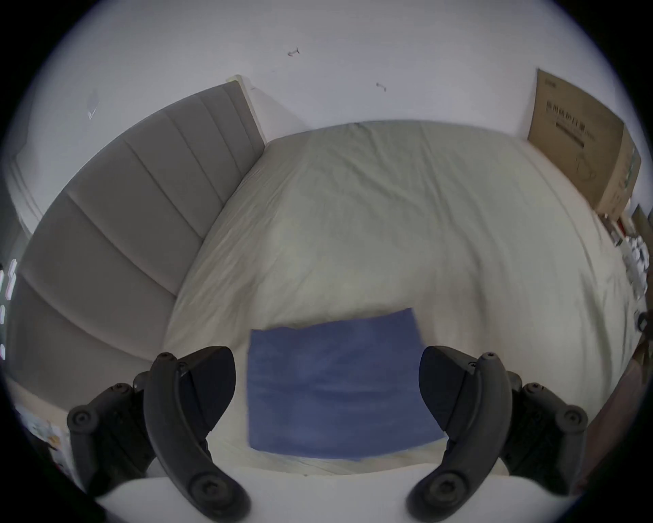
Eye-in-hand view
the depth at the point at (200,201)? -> 42.4 cm
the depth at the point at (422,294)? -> 25.8 cm
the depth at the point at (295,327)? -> 27.0 cm
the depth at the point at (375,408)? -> 17.7 cm
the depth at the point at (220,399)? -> 6.9 cm
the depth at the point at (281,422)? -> 17.4 cm
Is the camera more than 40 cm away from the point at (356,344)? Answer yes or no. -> No
